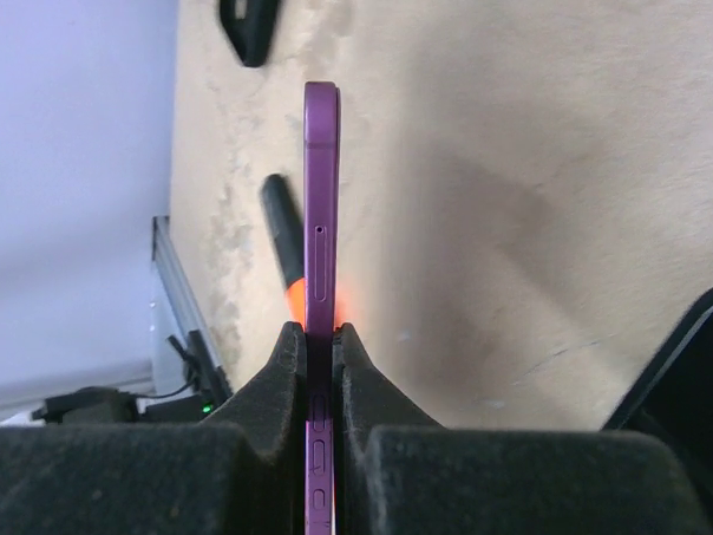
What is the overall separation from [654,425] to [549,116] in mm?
88

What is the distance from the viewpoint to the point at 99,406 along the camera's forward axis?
408 mm

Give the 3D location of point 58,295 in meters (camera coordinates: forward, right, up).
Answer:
(0.641, -0.388, -0.037)

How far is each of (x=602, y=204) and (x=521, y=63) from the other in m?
0.051

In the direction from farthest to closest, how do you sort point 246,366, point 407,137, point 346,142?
point 246,366
point 346,142
point 407,137

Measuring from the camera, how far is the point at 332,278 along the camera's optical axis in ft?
0.415

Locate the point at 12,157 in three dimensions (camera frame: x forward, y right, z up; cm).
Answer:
(51.1, -35.7, 11.4)

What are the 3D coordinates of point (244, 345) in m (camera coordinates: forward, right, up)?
(0.413, -0.091, -0.064)

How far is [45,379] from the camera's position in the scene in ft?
2.347

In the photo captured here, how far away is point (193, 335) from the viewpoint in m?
0.523

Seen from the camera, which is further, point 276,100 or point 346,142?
point 276,100

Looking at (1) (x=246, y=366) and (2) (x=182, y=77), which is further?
(2) (x=182, y=77)

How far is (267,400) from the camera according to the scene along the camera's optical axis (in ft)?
0.285

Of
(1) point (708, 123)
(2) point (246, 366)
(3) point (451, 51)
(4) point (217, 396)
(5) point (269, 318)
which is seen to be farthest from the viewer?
(4) point (217, 396)

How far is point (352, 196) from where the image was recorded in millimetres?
249

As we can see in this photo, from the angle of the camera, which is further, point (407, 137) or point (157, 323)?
point (157, 323)

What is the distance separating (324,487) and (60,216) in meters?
0.580

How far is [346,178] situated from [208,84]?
229 millimetres

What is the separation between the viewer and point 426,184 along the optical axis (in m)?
0.202

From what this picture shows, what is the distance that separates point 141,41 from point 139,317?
0.390 meters

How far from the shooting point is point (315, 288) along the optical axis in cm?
12.5

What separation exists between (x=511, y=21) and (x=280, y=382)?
132 millimetres

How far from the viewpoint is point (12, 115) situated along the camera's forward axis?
487 millimetres
